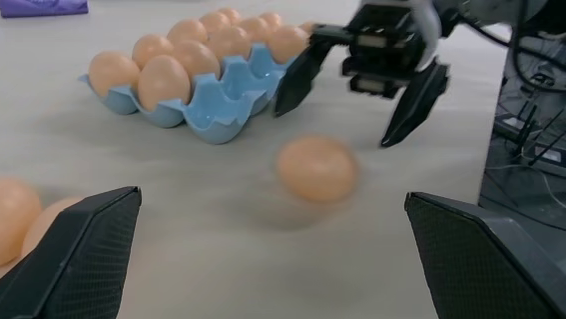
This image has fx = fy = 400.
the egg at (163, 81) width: 37 mm
